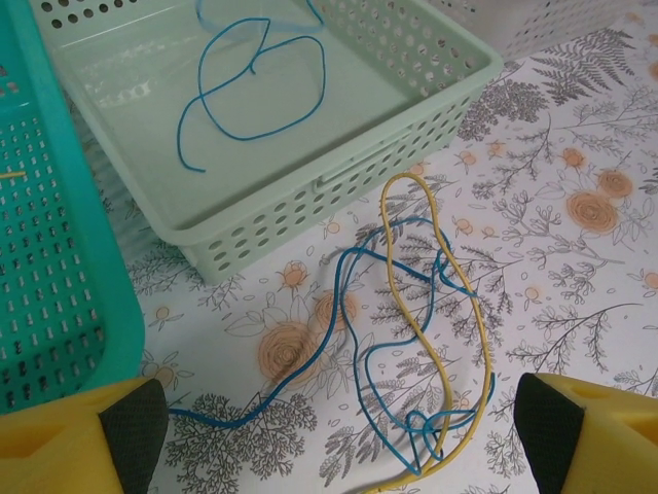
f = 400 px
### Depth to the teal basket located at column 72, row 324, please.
256 mm

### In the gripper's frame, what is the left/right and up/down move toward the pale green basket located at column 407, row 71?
Right 63 mm, up 58 mm

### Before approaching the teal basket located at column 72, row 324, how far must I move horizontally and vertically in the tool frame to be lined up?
Left 170 mm, down 84 mm

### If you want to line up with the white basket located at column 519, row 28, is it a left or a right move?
Right

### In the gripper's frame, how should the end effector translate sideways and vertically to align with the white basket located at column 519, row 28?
Right 156 mm, up 92 mm

